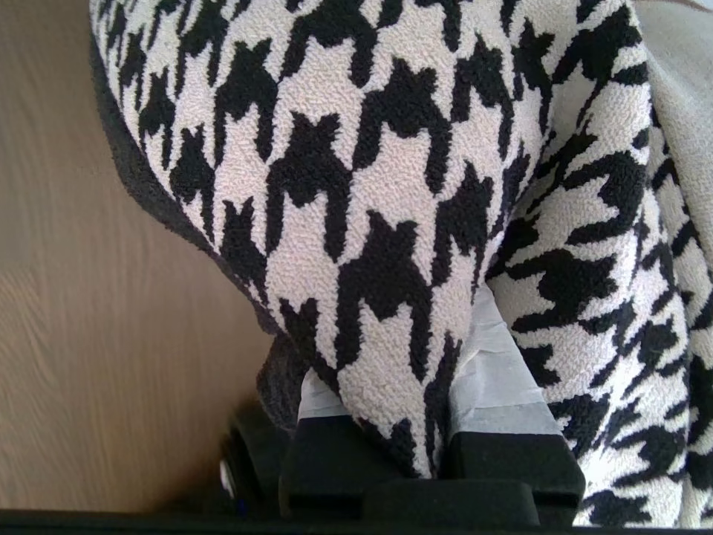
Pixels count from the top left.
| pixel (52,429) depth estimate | 19.0in |
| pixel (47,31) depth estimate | 13.6in |
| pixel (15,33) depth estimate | 13.3in |
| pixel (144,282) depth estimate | 19.4in |
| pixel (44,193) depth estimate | 15.0in |
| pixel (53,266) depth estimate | 16.8in |
